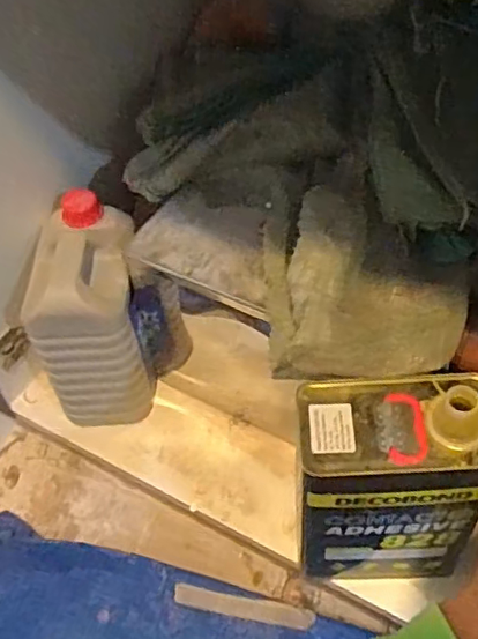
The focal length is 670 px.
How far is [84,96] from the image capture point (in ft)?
2.677

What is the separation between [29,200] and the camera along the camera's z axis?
802 mm

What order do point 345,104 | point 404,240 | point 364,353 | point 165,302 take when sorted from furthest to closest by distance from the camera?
point 165,302 > point 345,104 > point 404,240 > point 364,353

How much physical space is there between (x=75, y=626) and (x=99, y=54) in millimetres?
670

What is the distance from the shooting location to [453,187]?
607 mm

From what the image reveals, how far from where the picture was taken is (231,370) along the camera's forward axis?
0.881 m

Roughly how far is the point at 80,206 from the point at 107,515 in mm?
410

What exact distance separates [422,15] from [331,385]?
0.372 metres

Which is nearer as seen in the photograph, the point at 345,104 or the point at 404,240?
the point at 404,240

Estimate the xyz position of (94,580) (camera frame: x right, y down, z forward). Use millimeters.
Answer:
(-173, 312, 824)

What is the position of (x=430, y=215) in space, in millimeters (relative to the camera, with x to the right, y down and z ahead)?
(178, -97, 619)

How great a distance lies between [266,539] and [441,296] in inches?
13.58

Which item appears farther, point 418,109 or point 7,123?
point 7,123

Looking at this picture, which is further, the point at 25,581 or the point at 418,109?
the point at 25,581

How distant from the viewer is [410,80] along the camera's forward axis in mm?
673

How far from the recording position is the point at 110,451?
32.30 inches

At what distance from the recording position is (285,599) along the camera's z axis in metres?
0.814

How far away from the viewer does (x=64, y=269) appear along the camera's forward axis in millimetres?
692

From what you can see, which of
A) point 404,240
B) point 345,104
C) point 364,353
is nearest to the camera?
point 364,353

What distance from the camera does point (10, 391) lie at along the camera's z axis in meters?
0.861

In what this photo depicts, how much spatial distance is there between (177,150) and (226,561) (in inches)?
19.68

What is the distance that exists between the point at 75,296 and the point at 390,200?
0.326 meters

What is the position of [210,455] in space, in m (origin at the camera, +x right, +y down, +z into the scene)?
(-0.033, 0.163, 0.814)
